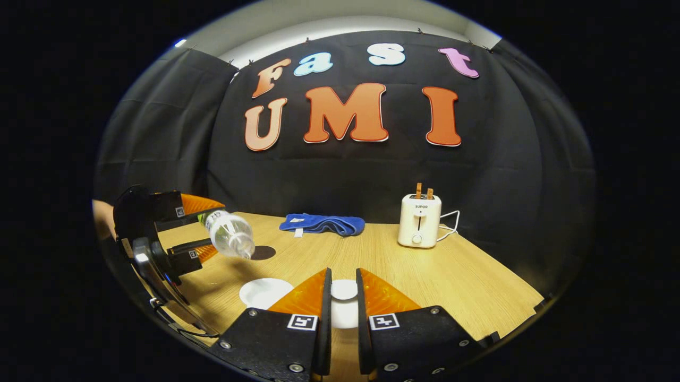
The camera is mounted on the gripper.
### I'd like the distance from the camera to the point at [252, 184]. Roughly is fine.
83 cm

### I'd like the distance from the camera to the point at [248, 88]. Roughly is fine.
75 cm

### I'd like the distance from the camera to the point at [377, 132]. Roughly is fine.
62 cm

